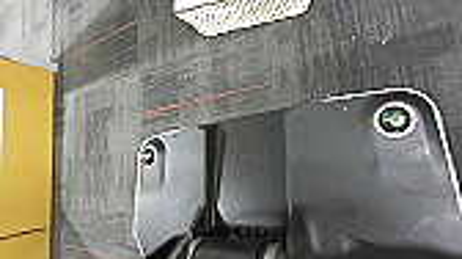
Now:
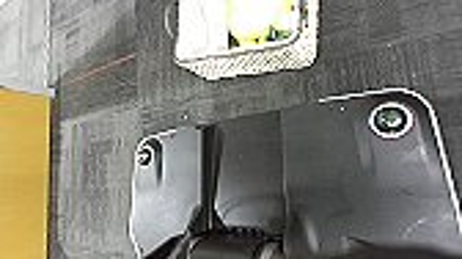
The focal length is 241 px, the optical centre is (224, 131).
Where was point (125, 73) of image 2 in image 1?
[126, 40]
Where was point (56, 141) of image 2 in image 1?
[59, 114]
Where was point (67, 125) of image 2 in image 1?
[70, 97]
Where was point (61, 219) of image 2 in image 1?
[65, 187]
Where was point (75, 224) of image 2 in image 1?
[78, 191]
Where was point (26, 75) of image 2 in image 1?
[29, 52]
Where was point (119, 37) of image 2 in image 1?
[120, 6]
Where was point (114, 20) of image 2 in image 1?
out of view
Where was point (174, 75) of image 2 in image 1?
[174, 36]
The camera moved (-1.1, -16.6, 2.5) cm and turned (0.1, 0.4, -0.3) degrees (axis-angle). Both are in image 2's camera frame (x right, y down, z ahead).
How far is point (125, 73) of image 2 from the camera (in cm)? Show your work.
Match in image 1: (126, 40)
Lens distortion: small
Corrected for the turn = (126, 40) rotated by (-0.1, -0.4, 0.3) degrees = (125, 40)
Shift in y = 40 − 73 = -33 px
Pixels from centre = 40 − 131 = -91 px
Depth = (focal length × move down − pixels from centre × move ahead) / shift = (241 × (-16.6) − (-91) × 2.5) / (-33) = (-4000.6 − (-227.5)) / (-33) = -3773.1 / (-33) = 114.3 cm
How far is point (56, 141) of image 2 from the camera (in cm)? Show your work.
Match in image 1: (59, 114)
Lens distortion: small
Corrected for the turn = (59, 114) rotated by (-0.1, -0.4, 0.3) degrees = (57, 113)
Shift in y = 113 − 141 = -28 px
Pixels from centre = 113 − 131 = -18 px
Depth = (focal length × move down − pixels from centre × move ahead) / shift = (241 × (-16.6) − (-18) × 2.5) / (-28) = (-4000.6 − (-45)) / (-28) = -3955.6 / (-28) = 141.3 cm
